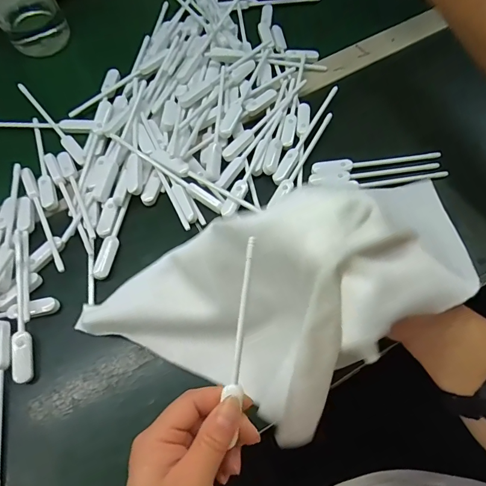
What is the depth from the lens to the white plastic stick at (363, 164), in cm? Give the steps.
Opposite edges: (311, 168), (440, 156)
Real size across the view ~ 14.0 cm
Size in the image = sqrt((440 - 311)**2 + (168 - 156)**2) = 130 px
Focal length ~ 380 px
Distance = focal length * real size / size in the image = 380 * 14.0 / 130 = 40.9 cm
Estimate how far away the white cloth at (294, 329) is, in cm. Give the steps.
Opposite edges: (76, 327), (479, 284)
Real size across the view ~ 32.2 cm
Size in the image = sqrt((479 - 76)**2 + (327 - 284)**2) = 405 px
Distance = focal length * real size / size in the image = 380 * 32.2 / 405 = 30.2 cm
